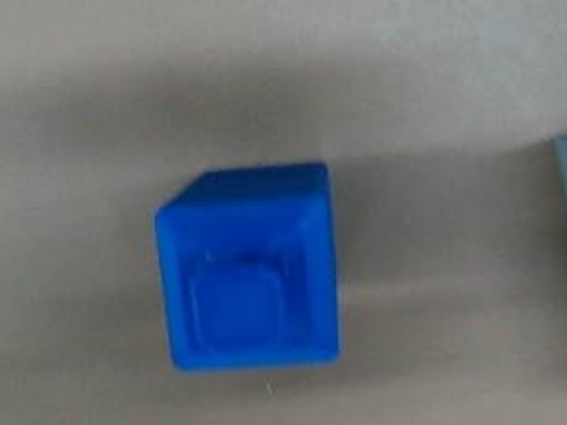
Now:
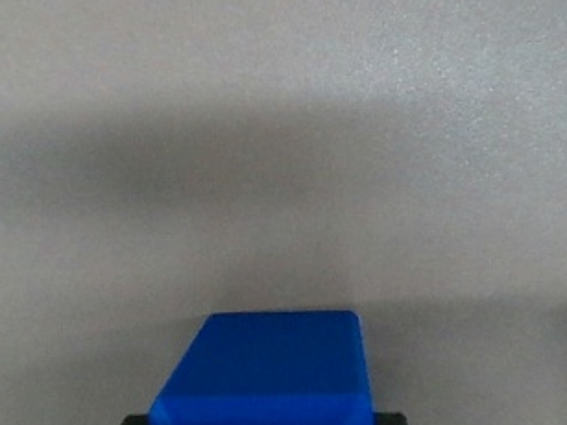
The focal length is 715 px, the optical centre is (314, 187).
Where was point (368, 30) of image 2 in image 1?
out of view
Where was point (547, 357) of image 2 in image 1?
[474, 198]
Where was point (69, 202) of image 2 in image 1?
[73, 82]
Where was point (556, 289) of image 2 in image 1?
[480, 141]
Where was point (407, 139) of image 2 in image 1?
[353, 18]
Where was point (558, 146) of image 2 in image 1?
[480, 21]
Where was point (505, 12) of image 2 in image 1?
out of view
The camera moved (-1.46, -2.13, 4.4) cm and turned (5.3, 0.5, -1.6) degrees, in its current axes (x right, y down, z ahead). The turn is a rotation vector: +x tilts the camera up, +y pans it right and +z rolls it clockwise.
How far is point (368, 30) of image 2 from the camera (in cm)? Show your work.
In image 1: out of view, so can't triangulate
Depth ~ 20.7 cm
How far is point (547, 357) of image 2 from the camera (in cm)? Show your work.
In image 1: (474, 198)
Lens distortion: small
Corrected for the turn = (474, 198) rotated by (-5.3, -0.5, 1.6) degrees = (467, 269)
Disparity in y = 269 - 357 = -88 px
Pixels from centre = 269 - 187 = 82 px
Depth = (focal length * move down - pixels from centre * move ahead) / disparity = (715 * (-2.13) - 82 * 4.4) / (-88) = (-1522.95 - 360.8) / (-88) = -1883.75 / (-88) = 21.4 cm
